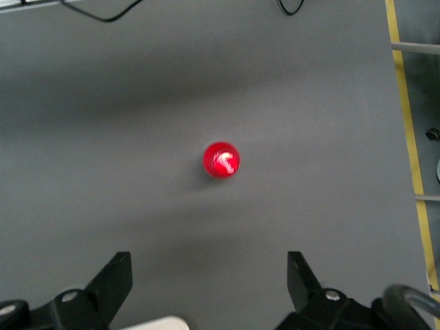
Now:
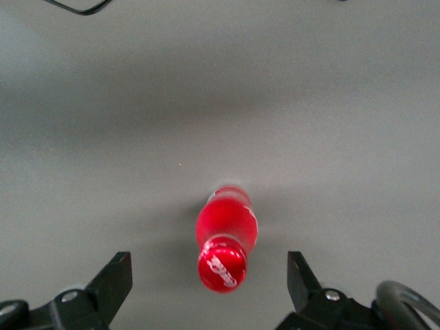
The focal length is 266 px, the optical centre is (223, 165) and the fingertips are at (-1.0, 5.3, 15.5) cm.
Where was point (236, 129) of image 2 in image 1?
[220, 104]
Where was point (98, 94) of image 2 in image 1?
[118, 80]
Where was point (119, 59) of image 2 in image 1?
[135, 54]
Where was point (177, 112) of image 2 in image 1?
[177, 93]
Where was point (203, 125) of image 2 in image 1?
[196, 102]
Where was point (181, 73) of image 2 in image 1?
[179, 65]
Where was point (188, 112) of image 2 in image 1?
[185, 92]
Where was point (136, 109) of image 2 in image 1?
[146, 91]
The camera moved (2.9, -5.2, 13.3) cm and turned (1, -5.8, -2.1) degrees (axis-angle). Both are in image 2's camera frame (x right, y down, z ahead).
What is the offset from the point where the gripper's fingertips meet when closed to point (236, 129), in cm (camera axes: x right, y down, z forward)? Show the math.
Same point in image 1: (220, 104)
Lens distortion: small
Without the rotation = (220, 104) rotated by (-1, 5.8, 2.1) degrees = (249, 109)
Parallax in y = 109 - 129 = -20 px
Pixels from centre = 109 - 165 = -56 px
Depth = (focal length × move down - pixels from centre × move ahead) / parallax = (266 × (-5.2) - (-56) × 13.3) / (-20) = (-1383.2 - (-744.8)) / (-20) = -638.4 / (-20) = 31.9 cm
Right of the camera = (x - centre x) × depth / focal length = (236 - 223) × 31.9 / 266 = 1.6 cm
Down from the camera = (y - centre y) × depth / focal length = (129 - 165) × 31.9 / 266 = -4.3 cm
Offset = (right, down, depth) - fingertips = (1.6, -4.3, 31.9) - (-1.0, 5.3, 15.5) = (2.6, -9.6, 16.4) cm
Between the fingers? no
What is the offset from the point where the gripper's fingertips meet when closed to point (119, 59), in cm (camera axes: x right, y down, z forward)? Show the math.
Same point in image 1: (135, 54)
Lens distortion: small
Without the rotation = (135, 54) rotated by (-1, 5.8, 2.1) degrees = (168, 60)
Parallax in x = 168 - 119 = 49 px
Pixels from centre = 168 - 223 = -55 px
Depth = (focal length × move right - pixels from centre × move ahead) / parallax = (266 × 2.9 - (-55) × 13.3) / 49 = (771.4 - (-731.5)) / 49 = 1502.9 / 49 = 30.7 cm
Right of the camera = (x - centre x) × depth / focal length = (119 - 223) × 30.7 / 266 = -12.0 cm
Down from the camera = (y - centre y) × depth / focal length = (59 - 165) × 30.7 / 266 = -12.2 cm
Offset = (right, down, depth) - fingertips = (-12.0, -12.2, 30.7) - (-1.0, 5.3, 15.5) = (-11.0, -17.5, 15.2) cm
Between the fingers? no
